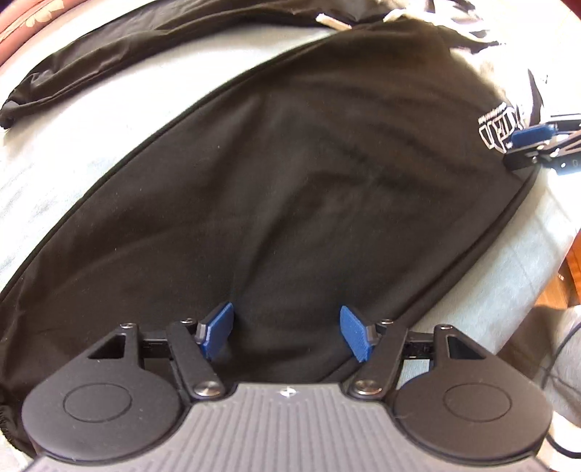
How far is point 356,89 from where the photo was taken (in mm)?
204

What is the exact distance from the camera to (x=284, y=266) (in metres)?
0.167

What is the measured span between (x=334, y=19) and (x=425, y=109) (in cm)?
17.1

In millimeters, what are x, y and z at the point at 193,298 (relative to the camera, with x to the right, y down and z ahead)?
(-58, 34, 159)

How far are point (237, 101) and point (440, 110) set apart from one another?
0.190m

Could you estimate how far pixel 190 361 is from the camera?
74 mm

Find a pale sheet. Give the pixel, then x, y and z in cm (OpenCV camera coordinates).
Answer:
[73,120], at (-22.7, -13.2, 19.6)

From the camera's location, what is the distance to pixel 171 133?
0.600 feet

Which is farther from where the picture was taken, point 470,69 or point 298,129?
point 470,69

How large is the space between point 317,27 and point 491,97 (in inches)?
8.96

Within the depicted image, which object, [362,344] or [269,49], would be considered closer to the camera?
[362,344]

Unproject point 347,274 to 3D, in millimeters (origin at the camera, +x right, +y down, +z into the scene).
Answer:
(38, 19, 169)

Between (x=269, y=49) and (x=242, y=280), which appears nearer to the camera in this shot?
(x=242, y=280)

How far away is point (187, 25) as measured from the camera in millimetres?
222

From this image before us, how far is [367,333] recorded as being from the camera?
10.1cm

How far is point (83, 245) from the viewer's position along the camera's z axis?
0.160 meters

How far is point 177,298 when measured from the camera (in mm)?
158

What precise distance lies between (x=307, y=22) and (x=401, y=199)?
241mm
